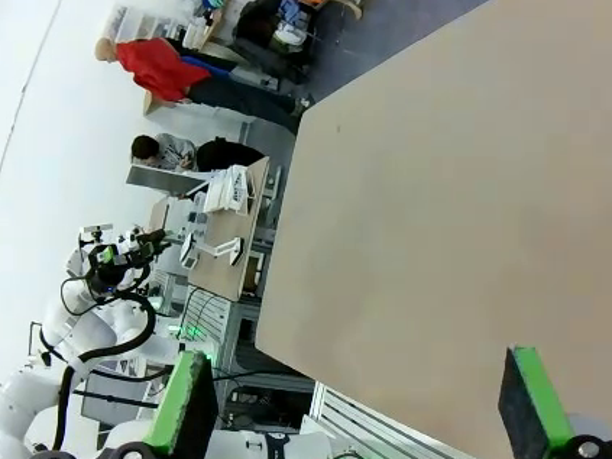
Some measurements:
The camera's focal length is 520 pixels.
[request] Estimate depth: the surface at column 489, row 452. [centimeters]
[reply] 49 cm
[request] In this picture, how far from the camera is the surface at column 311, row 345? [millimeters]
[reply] 950 mm
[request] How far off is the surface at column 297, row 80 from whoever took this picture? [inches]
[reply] 166 in
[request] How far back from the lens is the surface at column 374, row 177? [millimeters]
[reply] 882 mm
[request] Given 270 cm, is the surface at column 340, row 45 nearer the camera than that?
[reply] nope
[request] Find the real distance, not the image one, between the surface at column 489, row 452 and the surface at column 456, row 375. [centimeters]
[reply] 11 cm
